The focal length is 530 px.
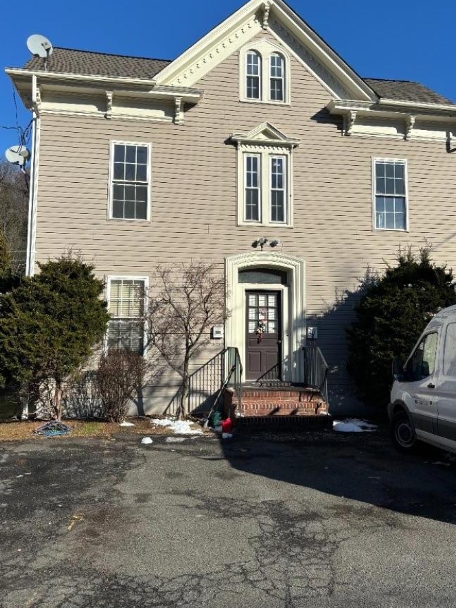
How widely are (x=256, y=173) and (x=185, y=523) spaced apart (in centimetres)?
907

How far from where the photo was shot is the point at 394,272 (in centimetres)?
1167

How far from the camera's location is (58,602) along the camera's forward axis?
3776mm

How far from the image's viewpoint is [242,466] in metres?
7.52

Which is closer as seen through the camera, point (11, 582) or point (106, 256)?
point (11, 582)

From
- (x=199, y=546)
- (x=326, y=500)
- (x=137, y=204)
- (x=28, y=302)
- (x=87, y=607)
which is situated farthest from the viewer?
(x=137, y=204)

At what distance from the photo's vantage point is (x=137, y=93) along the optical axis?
12.0 meters

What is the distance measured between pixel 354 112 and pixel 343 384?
6619 mm

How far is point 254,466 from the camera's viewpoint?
24.6 feet

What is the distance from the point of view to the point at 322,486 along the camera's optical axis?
257 inches

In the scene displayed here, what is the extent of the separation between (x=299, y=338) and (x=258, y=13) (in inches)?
318

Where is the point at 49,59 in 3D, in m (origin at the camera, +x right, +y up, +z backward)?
(-4.28, 5.87, -12.57)

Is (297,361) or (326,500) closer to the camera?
(326,500)

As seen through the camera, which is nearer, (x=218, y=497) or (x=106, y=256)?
(x=218, y=497)

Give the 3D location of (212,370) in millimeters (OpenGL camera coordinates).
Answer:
(-349, -1514, -12186)

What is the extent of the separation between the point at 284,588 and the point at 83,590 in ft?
4.74

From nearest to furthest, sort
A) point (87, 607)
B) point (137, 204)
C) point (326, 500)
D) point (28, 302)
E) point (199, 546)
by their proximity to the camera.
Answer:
point (87, 607), point (199, 546), point (326, 500), point (28, 302), point (137, 204)

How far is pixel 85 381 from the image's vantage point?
11.6 m

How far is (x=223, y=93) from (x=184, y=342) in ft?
19.9

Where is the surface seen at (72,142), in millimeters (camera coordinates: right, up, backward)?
(-3543, 3700, -12041)

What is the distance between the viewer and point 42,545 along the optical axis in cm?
481

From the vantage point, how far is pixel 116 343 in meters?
12.0

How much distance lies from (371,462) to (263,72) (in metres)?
9.53
